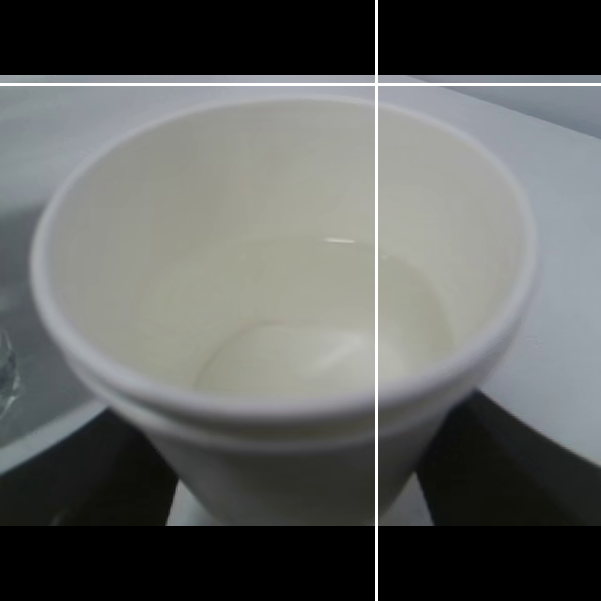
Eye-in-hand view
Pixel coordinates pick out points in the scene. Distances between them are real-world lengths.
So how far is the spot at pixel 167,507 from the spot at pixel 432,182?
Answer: 3.5in.
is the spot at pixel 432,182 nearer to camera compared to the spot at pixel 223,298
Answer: Yes.
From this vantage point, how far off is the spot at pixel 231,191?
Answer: 4.2in.
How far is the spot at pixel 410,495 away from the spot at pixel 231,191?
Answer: 4.0in.
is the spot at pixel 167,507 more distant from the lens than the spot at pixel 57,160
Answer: No.
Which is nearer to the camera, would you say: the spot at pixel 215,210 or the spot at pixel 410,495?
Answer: The spot at pixel 215,210.
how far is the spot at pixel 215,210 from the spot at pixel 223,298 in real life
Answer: 1.1in.
